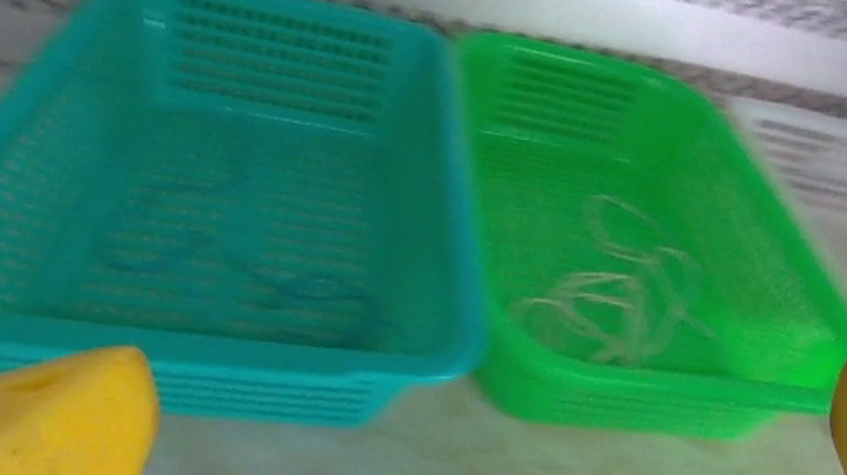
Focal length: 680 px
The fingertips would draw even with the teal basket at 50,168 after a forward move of 11 in.
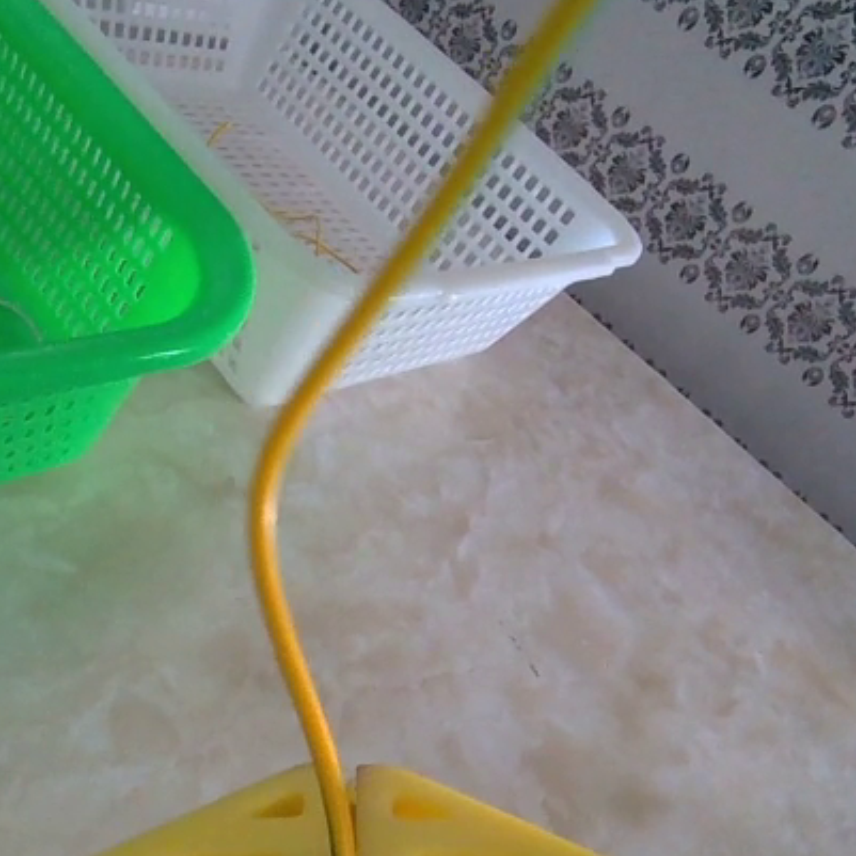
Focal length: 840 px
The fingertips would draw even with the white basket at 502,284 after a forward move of 11 in.
